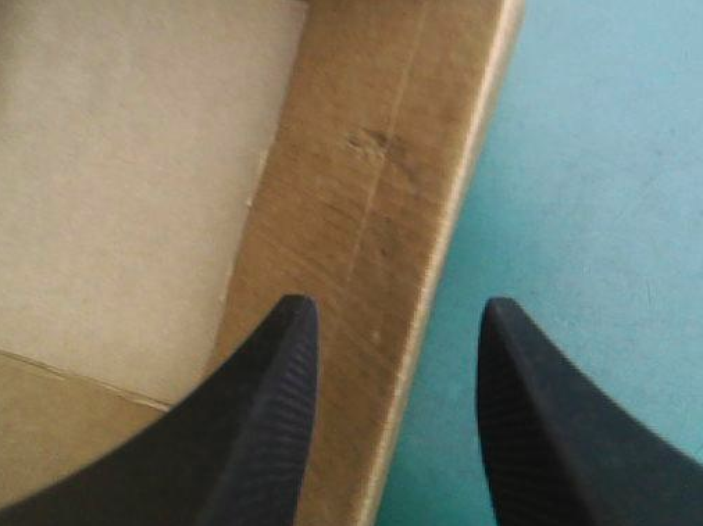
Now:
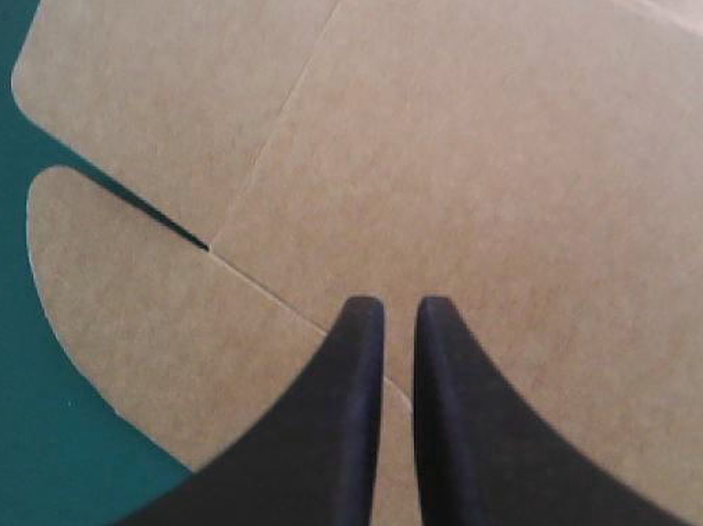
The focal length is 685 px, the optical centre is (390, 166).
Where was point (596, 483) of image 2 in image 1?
on the gripper
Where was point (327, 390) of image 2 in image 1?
on the gripper
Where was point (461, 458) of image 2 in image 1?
on the gripper
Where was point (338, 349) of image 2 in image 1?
on the gripper
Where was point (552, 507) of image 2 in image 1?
on the gripper
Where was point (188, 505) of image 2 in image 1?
on the gripper
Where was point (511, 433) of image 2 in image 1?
on the gripper
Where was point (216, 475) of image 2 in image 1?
on the gripper
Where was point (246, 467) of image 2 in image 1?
on the gripper
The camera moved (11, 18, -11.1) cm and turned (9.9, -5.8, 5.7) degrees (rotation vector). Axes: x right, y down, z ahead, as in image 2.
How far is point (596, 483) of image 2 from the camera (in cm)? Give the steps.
Match in image 1: it moves with the camera, so can't triangulate
Depth ≈ 6.8 cm
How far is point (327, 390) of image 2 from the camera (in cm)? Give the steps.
Match in image 1: it moves with the camera, so can't triangulate
Depth ≈ 8.7 cm
